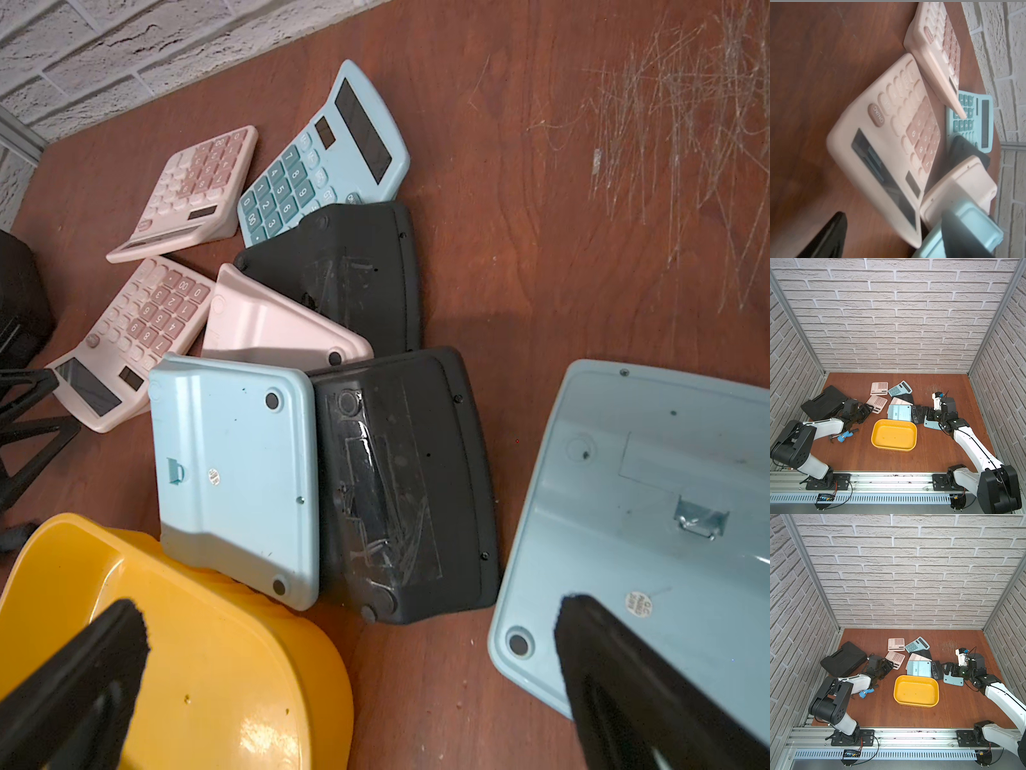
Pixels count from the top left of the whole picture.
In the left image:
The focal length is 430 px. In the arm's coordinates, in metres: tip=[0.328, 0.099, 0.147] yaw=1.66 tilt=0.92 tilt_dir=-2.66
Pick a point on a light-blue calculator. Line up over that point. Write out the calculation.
Light-blue calculator: pixel (726, 520)
Spot straight below the gripper: (477, 589)
Error right in the image ≈ 0.097 m
Error up in the image ≈ 0.025 m
Image right, in the arm's axes = (cos(yaw), sin(yaw)) = (cos(1.66), sin(1.66)) = (-0.089, 0.996)
Image up, in the arm's axes = (-sin(yaw), cos(yaw)) = (-0.996, -0.089)
Move = error right · image right + error up · image up = 0.097 · (-0.089, 0.996) + 0.025 · (-0.996, -0.089) = (-0.034, 0.094) m
Target = tip + move = (0.328, 0.099) + (-0.034, 0.094) = (0.294, 0.193) m
Distance to move = √((-0.034)² + 0.094²) = 0.100 m
Lined up before moving (within 0.02 m)? 0.100 ≥ 0.02, so no
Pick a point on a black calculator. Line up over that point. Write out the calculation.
Black calculator: pixel (399, 485)
Spot straight below the gripper: (477, 589)
Error right in the image ≈ -0.024 m
Error up in the image ≈ 0.041 m
Image right, in the arm's axes = (cos(yaw), sin(yaw)) = (cos(1.66), sin(1.66)) = (-0.089, 0.996)
Image up, in the arm's axes = (-sin(yaw), cos(yaw)) = (-0.996, -0.089)
Move = error right · image right + error up · image up = -0.024 · (-0.089, 0.996) + 0.041 · (-0.996, -0.089) = (-0.039, -0.028) m
Target = tip + move = (0.328, 0.099) + (-0.039, -0.028) = (0.289, 0.071) m
Distance to move = √((-0.039)² + (-0.028)²) = 0.048 m
Lined up before moving (within 0.02 m)? 0.048 ≥ 0.02, so no
